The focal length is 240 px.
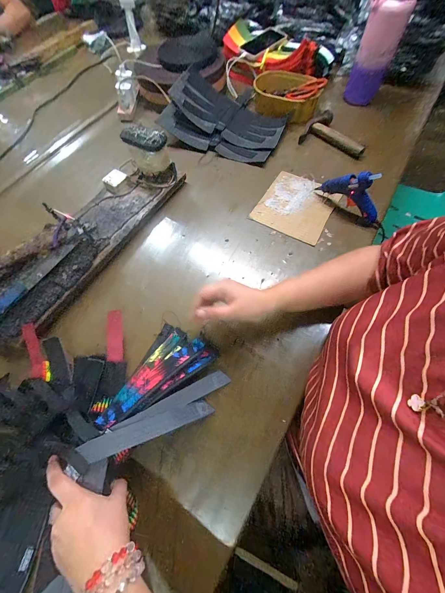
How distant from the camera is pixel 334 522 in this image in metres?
0.198

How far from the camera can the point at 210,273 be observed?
0.500m

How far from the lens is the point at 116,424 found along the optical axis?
32.1 cm

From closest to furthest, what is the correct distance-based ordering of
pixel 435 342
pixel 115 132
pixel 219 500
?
pixel 435 342 < pixel 219 500 < pixel 115 132

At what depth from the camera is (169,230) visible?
54.6cm

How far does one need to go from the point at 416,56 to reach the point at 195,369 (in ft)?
3.250

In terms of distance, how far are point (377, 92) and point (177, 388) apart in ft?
3.224

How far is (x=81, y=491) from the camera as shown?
0.287m

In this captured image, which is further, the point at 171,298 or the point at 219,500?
the point at 171,298

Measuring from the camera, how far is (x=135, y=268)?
1.621 ft

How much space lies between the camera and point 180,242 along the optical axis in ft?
1.764

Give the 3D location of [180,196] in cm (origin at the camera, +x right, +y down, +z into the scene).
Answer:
(-10.2, -24.2, 58.5)

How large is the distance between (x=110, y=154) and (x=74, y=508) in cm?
77.2

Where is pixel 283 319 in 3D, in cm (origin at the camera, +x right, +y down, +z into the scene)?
(11.1, 4.2, 44.0)

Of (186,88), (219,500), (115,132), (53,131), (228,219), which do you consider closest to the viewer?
(219,500)

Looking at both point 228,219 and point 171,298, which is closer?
point 171,298

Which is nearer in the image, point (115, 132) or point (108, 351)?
point (108, 351)

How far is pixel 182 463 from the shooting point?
1.195 ft

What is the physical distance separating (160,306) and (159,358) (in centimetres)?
10.3

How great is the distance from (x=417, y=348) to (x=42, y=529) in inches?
19.65

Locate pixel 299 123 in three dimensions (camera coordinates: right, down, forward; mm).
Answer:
(220, -493, 688)

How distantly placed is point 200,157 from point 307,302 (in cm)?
49.3

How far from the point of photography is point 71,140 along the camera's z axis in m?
0.714
